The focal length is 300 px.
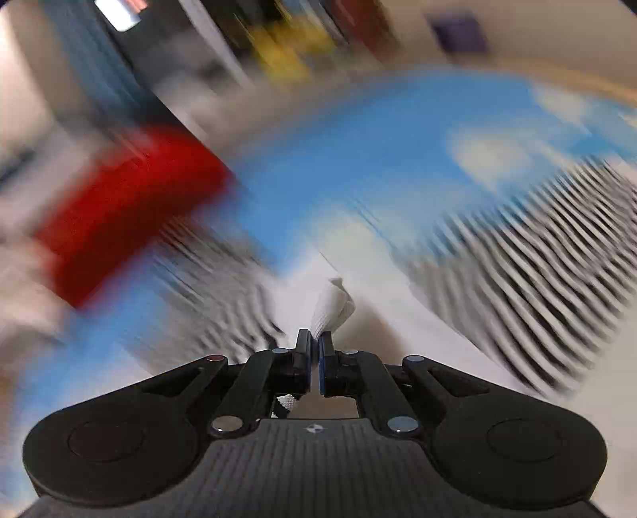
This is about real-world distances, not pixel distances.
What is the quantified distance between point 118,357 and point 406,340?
515 millimetres

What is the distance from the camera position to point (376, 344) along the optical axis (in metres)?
0.273

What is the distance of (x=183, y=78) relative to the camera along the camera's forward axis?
151.0 cm

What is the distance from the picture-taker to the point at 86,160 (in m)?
0.562

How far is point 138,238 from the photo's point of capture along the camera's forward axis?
2.104 ft

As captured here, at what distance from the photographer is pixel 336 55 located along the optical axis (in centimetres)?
108.4

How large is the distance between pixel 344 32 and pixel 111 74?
1308 millimetres

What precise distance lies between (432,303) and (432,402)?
9.07 inches

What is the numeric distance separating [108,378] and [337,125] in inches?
33.06

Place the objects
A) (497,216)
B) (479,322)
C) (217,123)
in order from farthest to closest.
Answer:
(217,123), (497,216), (479,322)

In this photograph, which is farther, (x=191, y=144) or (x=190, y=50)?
(x=190, y=50)

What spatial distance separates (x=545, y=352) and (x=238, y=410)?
247 mm

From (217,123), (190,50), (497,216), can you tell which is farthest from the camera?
(190,50)

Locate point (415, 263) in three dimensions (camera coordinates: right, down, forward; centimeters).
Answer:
(11.3, -0.4, 32.5)

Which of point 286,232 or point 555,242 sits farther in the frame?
point 286,232

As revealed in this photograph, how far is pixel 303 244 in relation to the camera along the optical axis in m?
0.448

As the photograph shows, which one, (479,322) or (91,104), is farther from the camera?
(91,104)

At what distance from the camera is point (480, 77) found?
2.122 ft

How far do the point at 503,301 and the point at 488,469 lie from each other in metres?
0.249

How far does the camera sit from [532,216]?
281 mm

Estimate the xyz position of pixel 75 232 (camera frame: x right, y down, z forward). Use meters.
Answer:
(-0.573, -0.083, 0.536)

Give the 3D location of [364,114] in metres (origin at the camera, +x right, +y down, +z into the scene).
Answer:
(0.140, -0.438, 0.767)

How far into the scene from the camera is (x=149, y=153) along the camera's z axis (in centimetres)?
62.8
